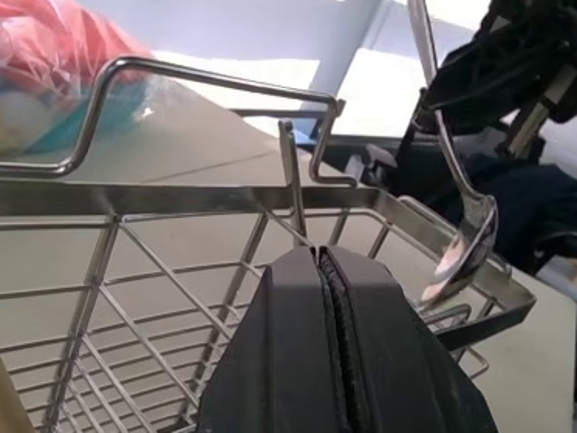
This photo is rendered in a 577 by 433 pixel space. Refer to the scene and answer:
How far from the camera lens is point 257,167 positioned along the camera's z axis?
2.252 ft

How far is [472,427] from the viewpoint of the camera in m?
0.07

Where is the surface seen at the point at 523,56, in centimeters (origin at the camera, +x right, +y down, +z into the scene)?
(10.2, -7.0, 26.8)

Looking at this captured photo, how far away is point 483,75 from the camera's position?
273 millimetres

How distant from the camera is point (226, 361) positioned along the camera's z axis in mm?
71

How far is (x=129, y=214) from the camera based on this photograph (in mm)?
184

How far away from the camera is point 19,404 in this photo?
13.0 centimetres

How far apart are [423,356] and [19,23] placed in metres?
0.47

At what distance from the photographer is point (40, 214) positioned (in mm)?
159

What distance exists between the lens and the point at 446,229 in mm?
238

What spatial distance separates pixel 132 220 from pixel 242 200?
0.144 feet

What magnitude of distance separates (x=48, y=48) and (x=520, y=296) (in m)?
0.40

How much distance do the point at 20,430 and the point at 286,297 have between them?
0.279ft

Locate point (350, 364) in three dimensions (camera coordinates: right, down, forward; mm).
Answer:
(7, 17, 69)

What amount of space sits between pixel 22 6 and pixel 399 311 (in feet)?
1.74

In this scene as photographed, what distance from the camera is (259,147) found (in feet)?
2.49

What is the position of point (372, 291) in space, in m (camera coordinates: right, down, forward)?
(0.011, 0.010, 0.080)

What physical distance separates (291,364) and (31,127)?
0.45 m
